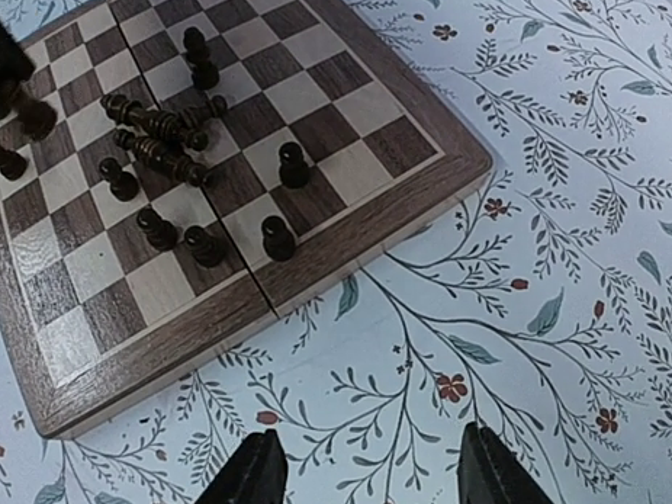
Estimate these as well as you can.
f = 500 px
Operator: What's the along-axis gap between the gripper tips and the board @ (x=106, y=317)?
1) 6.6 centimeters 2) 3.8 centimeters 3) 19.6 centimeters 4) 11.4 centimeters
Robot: 4
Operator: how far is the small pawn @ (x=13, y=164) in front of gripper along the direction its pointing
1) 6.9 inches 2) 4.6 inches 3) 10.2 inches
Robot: 1
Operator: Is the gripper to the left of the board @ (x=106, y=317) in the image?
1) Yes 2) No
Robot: 2
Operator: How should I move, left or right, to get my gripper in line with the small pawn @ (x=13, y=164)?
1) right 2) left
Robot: 2
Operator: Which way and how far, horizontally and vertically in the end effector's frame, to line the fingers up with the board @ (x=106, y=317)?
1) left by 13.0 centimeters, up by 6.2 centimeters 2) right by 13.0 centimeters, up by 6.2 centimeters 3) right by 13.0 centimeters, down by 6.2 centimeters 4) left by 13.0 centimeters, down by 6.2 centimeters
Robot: 4
